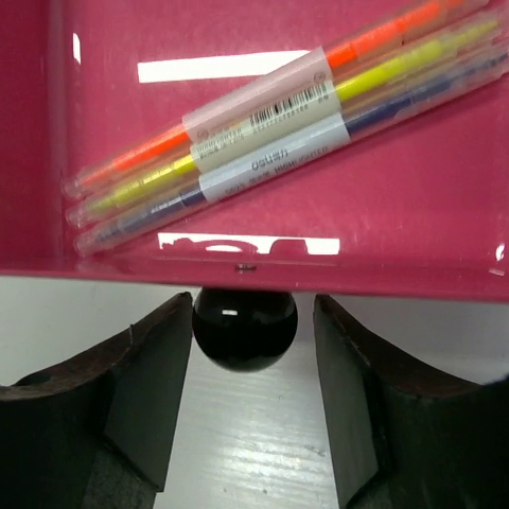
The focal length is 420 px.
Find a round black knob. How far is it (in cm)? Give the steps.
Location: (244, 329)
Opposite edges: (193, 328), (295, 333)
Apparent size = √((295 - 193)² + (333 - 328)²) = 102 px
Real size ≈ 3.1 cm
Depth = focal length × real size / apparent size = 420 × 3.1 / 102 = 12.8 cm
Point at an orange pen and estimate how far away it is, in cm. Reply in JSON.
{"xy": [419, 20], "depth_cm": 11.4}
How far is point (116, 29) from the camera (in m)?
0.140
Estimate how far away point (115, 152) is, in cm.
14.0
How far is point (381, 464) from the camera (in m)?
0.061
